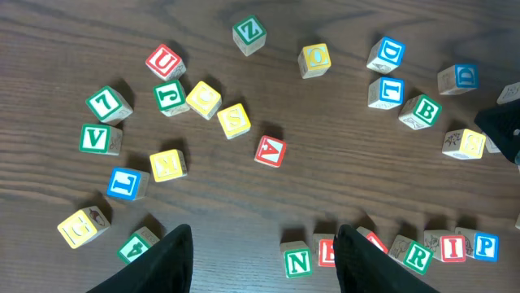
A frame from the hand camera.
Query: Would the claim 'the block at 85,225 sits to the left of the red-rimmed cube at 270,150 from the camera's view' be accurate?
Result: yes
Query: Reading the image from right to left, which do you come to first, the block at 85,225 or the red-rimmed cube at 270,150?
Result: the red-rimmed cube
